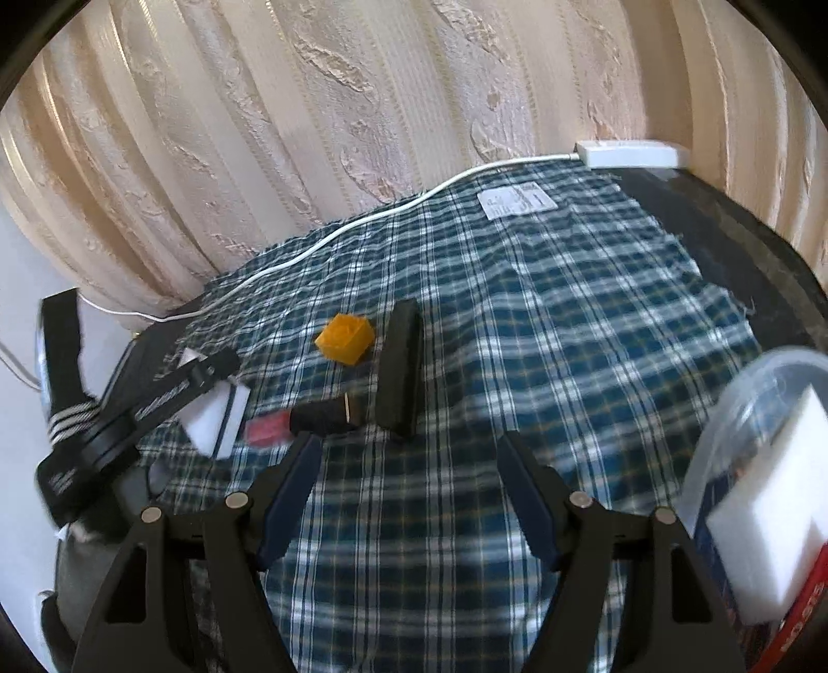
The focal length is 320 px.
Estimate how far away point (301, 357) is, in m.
0.265
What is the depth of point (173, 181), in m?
0.335
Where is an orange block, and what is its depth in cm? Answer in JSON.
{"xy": [346, 337], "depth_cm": 23.0}
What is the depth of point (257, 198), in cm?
38.3
